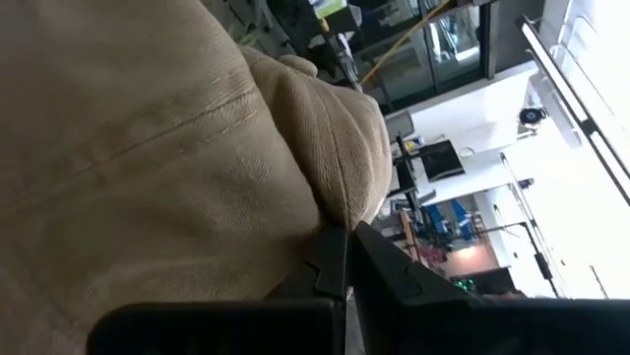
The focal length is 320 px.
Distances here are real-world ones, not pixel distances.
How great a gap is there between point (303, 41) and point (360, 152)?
3.875 meters

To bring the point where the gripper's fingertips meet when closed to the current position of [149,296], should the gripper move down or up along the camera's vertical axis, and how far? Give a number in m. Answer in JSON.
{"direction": "down", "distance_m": 0.021}

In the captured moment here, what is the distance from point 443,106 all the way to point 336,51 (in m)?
2.700

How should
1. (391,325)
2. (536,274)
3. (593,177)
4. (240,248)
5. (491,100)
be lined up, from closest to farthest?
(391,325)
(240,248)
(593,177)
(536,274)
(491,100)

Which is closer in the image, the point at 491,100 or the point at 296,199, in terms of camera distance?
the point at 296,199

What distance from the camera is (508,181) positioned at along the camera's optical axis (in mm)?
4611

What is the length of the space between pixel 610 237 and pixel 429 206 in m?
2.070

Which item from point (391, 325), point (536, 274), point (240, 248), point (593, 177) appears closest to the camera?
point (391, 325)

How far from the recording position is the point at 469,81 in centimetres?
460.2

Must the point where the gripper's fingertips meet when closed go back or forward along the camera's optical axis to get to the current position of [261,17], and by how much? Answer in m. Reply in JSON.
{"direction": "forward", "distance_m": 3.296}

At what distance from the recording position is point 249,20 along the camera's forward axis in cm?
322.2

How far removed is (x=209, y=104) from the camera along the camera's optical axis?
0.341 ft

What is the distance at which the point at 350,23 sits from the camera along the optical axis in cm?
251.9

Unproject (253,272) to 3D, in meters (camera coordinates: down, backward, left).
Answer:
(0.033, -0.111, 0.023)

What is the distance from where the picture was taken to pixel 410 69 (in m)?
4.701

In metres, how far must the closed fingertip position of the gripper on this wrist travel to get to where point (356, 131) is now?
0.036

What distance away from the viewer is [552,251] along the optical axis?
13.617 feet

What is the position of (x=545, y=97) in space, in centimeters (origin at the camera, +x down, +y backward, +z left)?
(-103.6, -406.5, -287.5)

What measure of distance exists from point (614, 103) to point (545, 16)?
4.358 ft

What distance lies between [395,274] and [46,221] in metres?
0.109

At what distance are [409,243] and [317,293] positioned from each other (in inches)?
117.94

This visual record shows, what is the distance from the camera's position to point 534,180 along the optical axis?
4.460m

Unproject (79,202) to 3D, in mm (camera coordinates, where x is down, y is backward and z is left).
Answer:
(8, -103, 79)

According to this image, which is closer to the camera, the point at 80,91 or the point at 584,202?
the point at 80,91

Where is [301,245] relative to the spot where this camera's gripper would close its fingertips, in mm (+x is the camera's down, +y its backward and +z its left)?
(5, -4, 17)

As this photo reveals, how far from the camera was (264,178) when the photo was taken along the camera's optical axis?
107 millimetres

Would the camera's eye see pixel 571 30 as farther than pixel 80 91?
Yes
